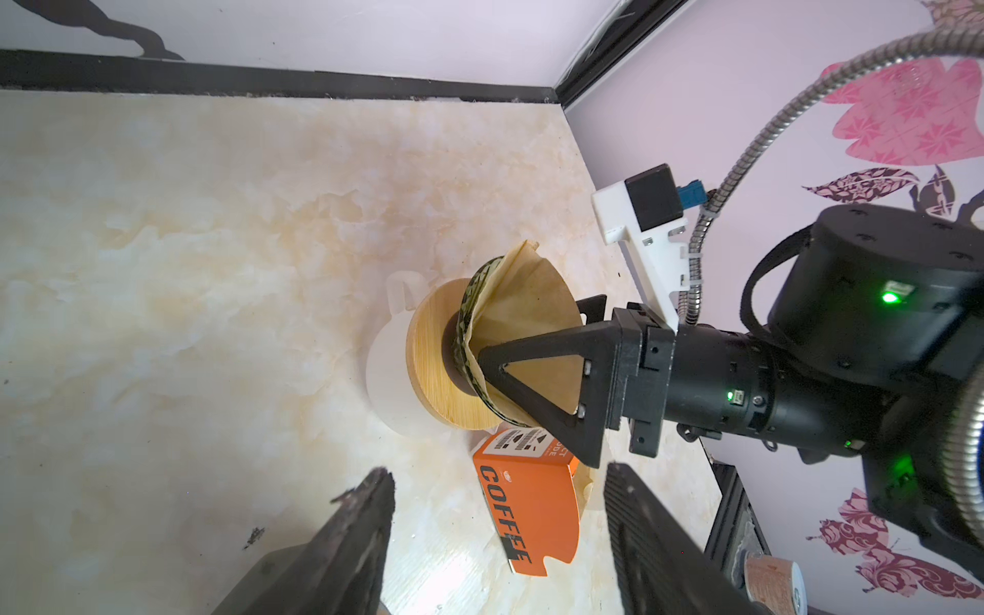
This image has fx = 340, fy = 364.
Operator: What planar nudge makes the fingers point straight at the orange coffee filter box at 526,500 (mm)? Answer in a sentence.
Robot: Go 26 mm to the right and 187 mm down.
